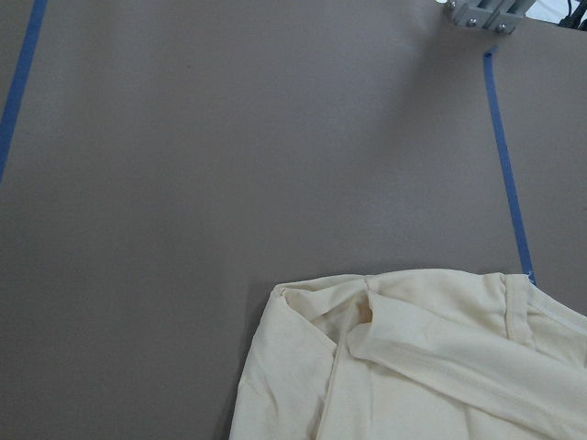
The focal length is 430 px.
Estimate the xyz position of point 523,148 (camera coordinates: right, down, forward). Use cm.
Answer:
(20.7, -6.7, 38.5)

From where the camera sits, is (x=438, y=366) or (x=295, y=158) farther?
(x=295, y=158)

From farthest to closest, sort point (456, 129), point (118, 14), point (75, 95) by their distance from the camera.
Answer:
point (456, 129) > point (118, 14) > point (75, 95)

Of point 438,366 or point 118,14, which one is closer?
point 438,366

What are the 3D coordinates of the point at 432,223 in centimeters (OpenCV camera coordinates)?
(11.0, 0.1, 33.8)

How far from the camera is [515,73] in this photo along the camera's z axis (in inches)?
16.37

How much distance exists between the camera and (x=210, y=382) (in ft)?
0.87

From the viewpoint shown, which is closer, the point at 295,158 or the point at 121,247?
the point at 121,247

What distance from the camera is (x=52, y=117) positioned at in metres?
0.30

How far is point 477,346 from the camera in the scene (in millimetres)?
307

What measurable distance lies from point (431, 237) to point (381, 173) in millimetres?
64

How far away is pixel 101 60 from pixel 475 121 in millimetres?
318

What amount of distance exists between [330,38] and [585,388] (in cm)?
34.8

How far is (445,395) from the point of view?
0.948 feet

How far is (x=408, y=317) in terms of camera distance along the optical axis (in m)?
0.30

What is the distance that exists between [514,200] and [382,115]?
0.437 ft

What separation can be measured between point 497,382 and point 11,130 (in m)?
0.38

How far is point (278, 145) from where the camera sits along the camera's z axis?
0.33 meters

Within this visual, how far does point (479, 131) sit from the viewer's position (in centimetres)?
38.1

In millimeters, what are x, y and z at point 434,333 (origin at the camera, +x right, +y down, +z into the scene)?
(100, 79, 304)

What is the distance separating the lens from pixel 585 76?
436mm

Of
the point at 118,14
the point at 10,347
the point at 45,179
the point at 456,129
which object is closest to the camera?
the point at 10,347

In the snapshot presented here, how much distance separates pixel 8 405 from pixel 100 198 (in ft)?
0.44
